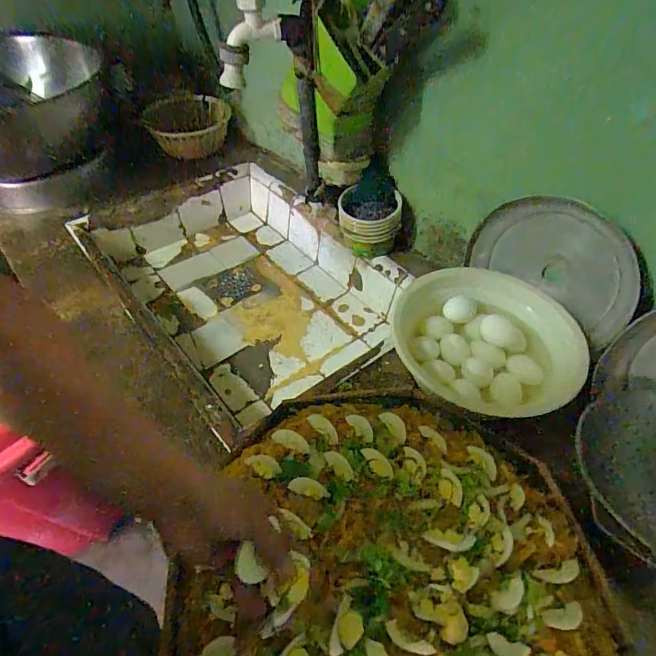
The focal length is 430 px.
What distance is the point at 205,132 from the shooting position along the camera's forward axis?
91.3 cm

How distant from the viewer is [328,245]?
0.893 m

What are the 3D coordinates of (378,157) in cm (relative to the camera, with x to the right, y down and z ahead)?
(8.4, -28.1, 70.3)

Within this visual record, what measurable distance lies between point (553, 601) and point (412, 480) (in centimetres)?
16.2

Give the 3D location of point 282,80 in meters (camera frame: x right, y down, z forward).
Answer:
(-0.071, -0.382, 0.659)

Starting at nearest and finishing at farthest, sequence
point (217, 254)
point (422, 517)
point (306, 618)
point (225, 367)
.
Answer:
1. point (306, 618)
2. point (422, 517)
3. point (225, 367)
4. point (217, 254)

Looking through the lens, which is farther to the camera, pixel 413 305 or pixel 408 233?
pixel 408 233

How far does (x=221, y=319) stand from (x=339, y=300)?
23.8cm

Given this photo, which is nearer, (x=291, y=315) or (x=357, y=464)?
(x=357, y=464)

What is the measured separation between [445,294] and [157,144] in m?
0.702

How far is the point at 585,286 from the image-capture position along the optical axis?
610 mm

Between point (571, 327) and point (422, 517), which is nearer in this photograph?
point (422, 517)

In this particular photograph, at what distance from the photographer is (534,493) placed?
46.3 cm

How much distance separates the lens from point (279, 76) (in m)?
0.648

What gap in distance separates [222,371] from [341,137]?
1.430 feet

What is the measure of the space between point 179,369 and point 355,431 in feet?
0.946

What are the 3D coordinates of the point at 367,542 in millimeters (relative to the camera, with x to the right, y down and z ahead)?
(39, 214, 426)

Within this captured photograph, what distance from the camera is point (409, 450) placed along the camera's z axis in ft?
1.599

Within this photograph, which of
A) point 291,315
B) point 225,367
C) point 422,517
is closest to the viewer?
point 422,517

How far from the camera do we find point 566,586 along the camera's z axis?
401 millimetres

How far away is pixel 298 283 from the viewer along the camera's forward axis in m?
0.904

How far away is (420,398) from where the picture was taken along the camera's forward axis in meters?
0.544

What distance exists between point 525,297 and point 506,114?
295 millimetres
